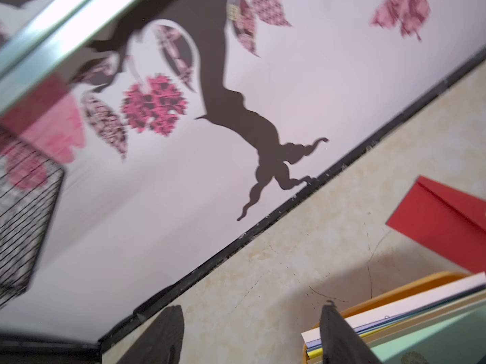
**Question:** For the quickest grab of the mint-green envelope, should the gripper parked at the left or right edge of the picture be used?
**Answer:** right

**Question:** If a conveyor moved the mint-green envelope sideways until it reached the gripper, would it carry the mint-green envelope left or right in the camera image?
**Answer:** left

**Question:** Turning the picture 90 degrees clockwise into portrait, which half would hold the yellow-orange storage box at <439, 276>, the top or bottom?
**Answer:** bottom

